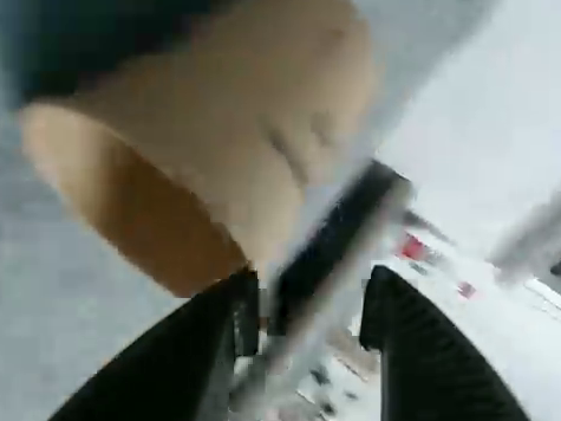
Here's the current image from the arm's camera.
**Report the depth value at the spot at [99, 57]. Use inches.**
About 5.5 in

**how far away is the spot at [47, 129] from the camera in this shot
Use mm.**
About 135 mm

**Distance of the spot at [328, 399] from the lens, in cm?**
About 162.5 cm

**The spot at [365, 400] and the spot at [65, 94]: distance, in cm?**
About 156.4 cm

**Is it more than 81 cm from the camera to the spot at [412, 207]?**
Yep

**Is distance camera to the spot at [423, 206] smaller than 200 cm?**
Yep

